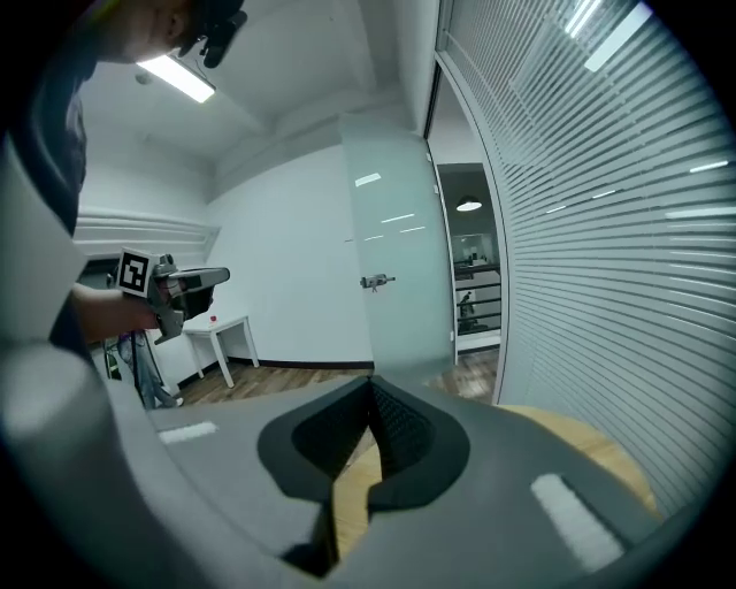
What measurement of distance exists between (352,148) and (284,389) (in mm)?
2282

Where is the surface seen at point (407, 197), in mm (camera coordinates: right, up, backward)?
(312, 767, -1296)

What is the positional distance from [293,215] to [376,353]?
1.68 metres

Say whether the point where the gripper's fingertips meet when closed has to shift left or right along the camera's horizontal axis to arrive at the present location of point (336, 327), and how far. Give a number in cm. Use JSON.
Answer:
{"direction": "left", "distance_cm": 35.4}

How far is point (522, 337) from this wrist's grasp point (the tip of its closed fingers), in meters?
0.80

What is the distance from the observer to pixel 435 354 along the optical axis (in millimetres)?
1506

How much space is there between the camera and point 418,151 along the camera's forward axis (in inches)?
53.81

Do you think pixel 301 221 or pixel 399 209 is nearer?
pixel 399 209

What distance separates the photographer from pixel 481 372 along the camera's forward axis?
4.777 ft

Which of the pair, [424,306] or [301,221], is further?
[301,221]

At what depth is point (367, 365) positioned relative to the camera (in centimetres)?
187.2

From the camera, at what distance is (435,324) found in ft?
4.87

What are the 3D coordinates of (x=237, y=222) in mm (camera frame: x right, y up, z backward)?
(-1752, 918, -1897)

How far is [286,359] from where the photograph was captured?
2.02 meters

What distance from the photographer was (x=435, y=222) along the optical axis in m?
1.46

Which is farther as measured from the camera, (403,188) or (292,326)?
(292,326)

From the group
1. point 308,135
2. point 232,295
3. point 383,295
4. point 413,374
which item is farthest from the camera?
point 232,295

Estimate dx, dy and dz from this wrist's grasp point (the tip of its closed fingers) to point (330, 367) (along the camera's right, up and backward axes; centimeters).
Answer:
(-45.1, -84.9, -183.3)

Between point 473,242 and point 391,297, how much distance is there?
164.6 cm

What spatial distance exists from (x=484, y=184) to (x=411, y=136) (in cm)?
140.0

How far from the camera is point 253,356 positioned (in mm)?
2064

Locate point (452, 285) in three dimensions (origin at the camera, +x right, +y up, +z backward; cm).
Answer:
(80.2, 5.5, -158.1)

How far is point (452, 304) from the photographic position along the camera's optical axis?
1597mm

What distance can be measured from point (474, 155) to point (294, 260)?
2384 mm

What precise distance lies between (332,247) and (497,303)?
2.04 m

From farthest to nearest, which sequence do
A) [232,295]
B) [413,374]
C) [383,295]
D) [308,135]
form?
[232,295], [308,135], [413,374], [383,295]

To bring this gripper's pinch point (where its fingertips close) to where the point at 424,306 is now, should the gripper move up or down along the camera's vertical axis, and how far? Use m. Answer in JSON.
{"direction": "down", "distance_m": 0.072}
